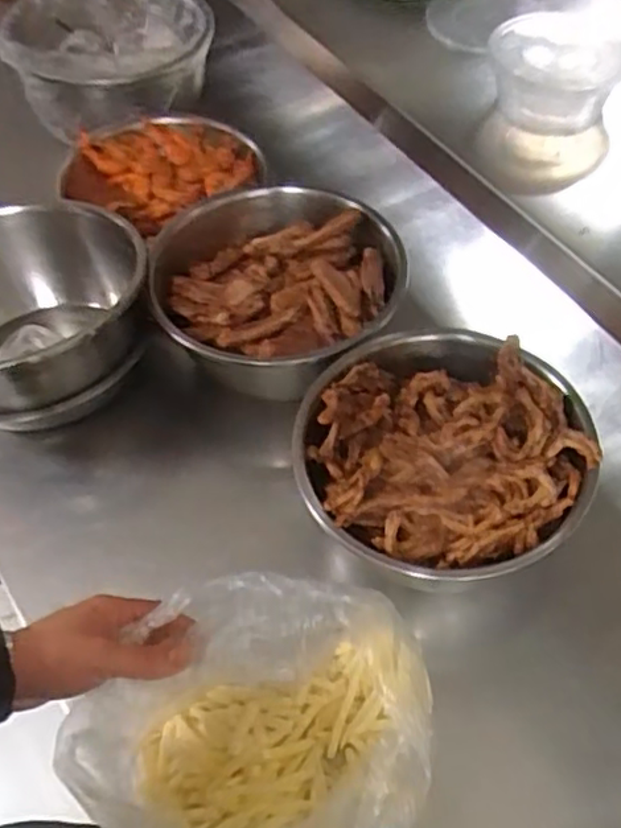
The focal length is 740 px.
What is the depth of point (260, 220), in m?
0.76
